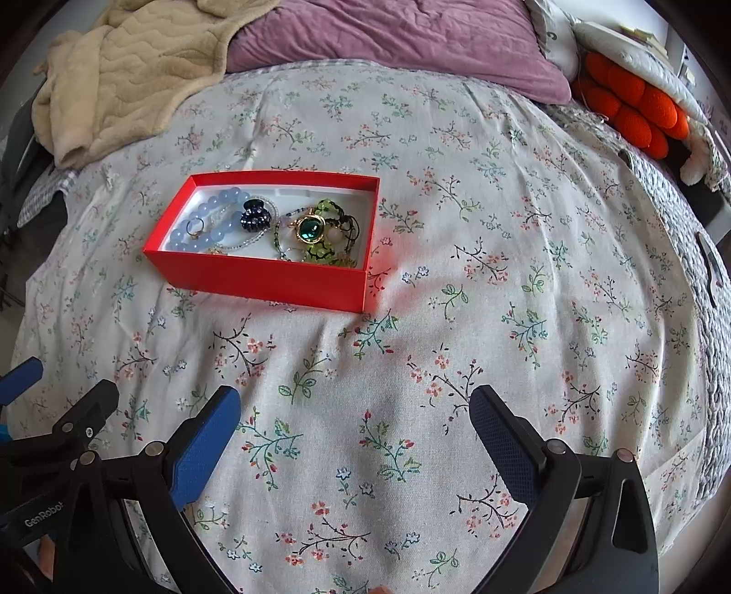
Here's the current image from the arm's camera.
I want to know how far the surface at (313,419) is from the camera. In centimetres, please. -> 19.9 cm
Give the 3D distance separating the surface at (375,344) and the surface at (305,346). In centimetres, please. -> 5.5 cm
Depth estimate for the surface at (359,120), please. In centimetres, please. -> 32.6 cm
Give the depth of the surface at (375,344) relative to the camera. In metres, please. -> 0.220 m
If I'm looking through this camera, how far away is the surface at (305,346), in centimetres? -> 22.0 cm
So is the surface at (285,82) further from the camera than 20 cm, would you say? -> yes
